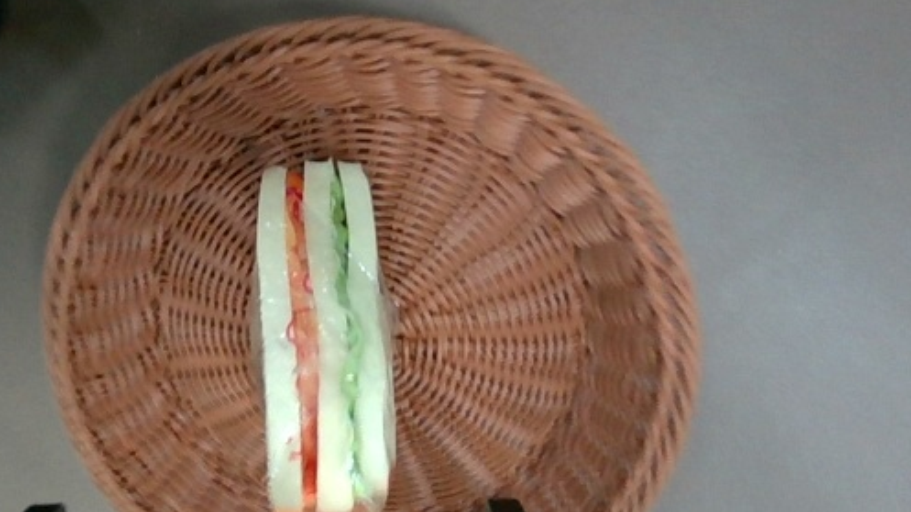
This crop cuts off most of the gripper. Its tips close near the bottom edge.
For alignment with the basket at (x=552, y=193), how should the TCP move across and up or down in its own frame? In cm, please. 9.5 to the right; 6.1 up
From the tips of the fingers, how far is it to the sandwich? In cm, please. 11.3
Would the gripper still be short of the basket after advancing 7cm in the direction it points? Yes
